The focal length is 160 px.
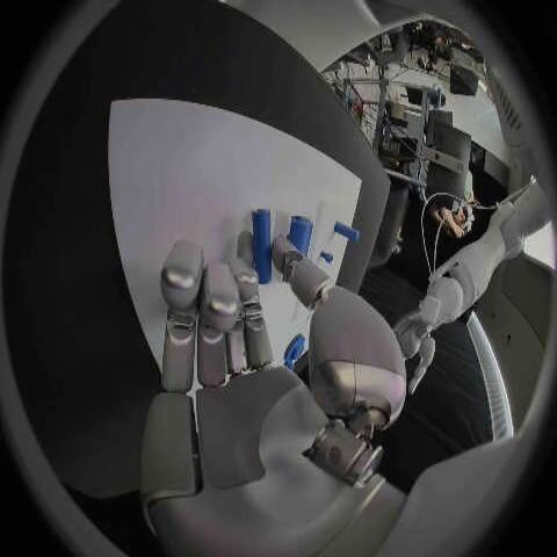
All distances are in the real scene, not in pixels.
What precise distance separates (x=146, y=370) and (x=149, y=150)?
0.159 meters

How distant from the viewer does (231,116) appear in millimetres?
91

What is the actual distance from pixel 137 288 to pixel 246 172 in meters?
0.115

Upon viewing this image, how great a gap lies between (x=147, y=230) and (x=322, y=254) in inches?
9.12

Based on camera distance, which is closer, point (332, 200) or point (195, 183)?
point (195, 183)

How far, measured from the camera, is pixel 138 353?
108mm

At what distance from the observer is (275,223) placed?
0.163 metres

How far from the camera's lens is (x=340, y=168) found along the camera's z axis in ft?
0.692

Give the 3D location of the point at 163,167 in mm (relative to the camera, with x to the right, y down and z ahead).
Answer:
(-72, -57, 76)

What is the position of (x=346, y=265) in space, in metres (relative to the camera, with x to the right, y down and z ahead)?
(0.198, -0.027, 0.402)

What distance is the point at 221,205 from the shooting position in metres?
0.117

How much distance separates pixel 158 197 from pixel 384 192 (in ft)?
2.183

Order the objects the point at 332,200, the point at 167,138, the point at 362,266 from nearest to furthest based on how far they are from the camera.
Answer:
the point at 167,138
the point at 332,200
the point at 362,266

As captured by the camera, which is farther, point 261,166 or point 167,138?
point 261,166

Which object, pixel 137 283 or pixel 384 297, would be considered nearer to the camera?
pixel 137 283

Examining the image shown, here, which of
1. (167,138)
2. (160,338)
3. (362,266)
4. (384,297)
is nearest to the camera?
(167,138)

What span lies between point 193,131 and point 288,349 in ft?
1.050

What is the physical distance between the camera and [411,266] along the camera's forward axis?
218.5 cm

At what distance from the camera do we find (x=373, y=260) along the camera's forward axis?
122.4 cm

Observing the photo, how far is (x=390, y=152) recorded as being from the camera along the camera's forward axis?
865 millimetres

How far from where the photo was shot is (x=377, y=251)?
1.225 meters

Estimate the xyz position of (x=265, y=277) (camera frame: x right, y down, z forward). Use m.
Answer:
(-0.009, 0.001, 0.151)

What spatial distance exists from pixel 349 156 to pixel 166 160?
10.71 inches
